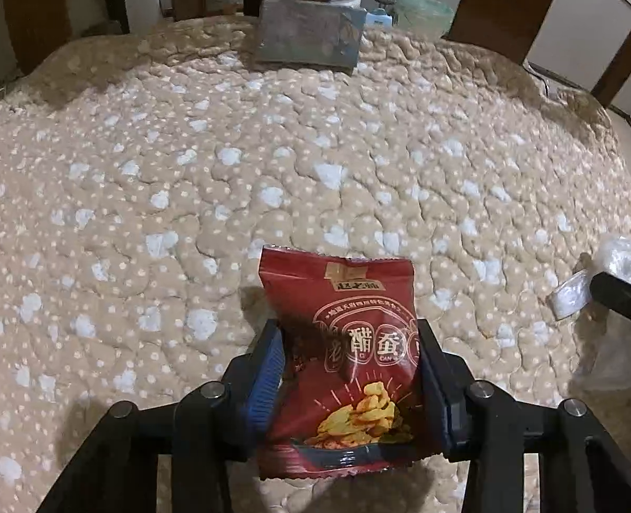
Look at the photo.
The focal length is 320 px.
i need the depth for the quilted cushion @ 297,147
A) 186 millimetres B) 391 millimetres
A
Is the spot at pixel 238,208 more in the foreground than the red snack packet @ 344,362?
A) No B) Yes
A
If you measured straight from the red snack packet @ 344,362 to the quilted cushion @ 297,147 with a ruler, what would you get?
A) 137 millimetres B) 215 millimetres
A
